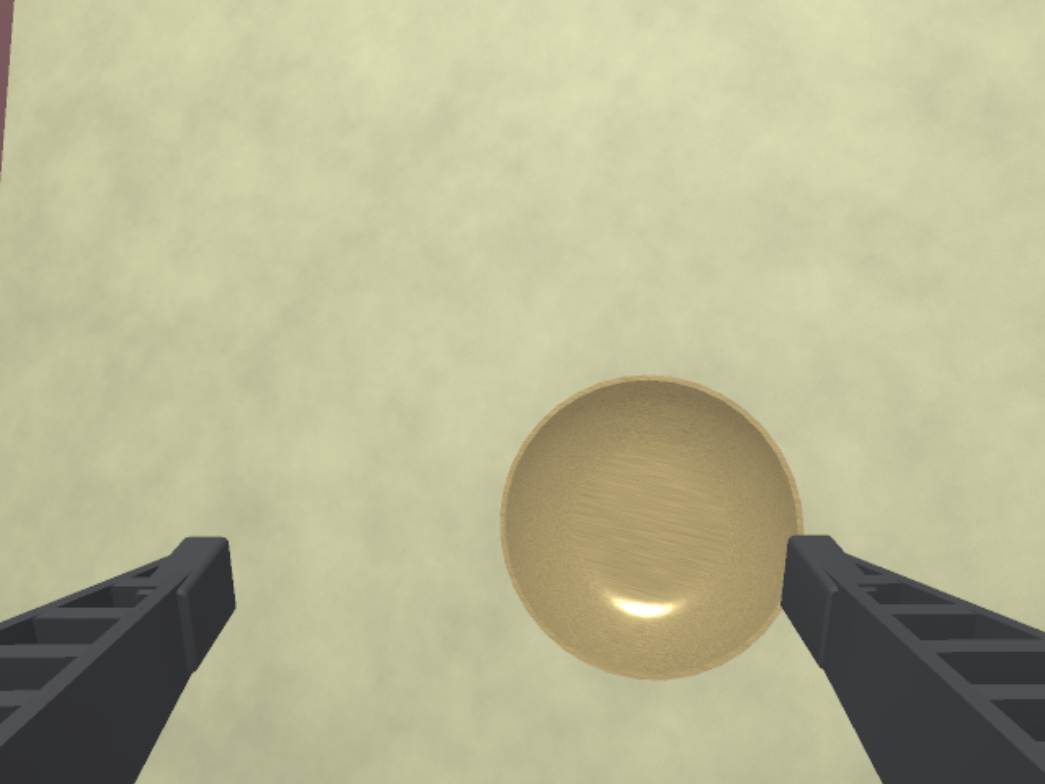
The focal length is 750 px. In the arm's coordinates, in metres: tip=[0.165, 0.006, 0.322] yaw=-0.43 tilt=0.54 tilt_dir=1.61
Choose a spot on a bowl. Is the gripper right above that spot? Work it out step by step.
Bowl: at (650, 526)
Spot straight below the gripper: (650, 548)
Offset right in the picture ≈ 0.001 m
Offset up in the picture ≈ 0.012 m
Picture right, in the arm's axes = (cos(yaw), sin(yaw)) = (cos(-0.43), sin(-0.43)) = (0.909, -0.417)
Picture up, in the arm's axes = (-sin(yaw), cos(yaw)) = (0.417, 0.909)
Move = offset right × picture right + offset up × picture up = 0.001 × (0.909, -0.417) + 0.012 × (0.417, 0.909) = (0.006, 0.010) m
Goal = tip + move = (0.165, 0.006) + (0.006, 0.010) = (0.171, 0.016) m
Length of the move = √(0.006² + 0.010²) = 0.012 m
Lined up (within 0.02 m)? 0.012 < 0.02, so yes
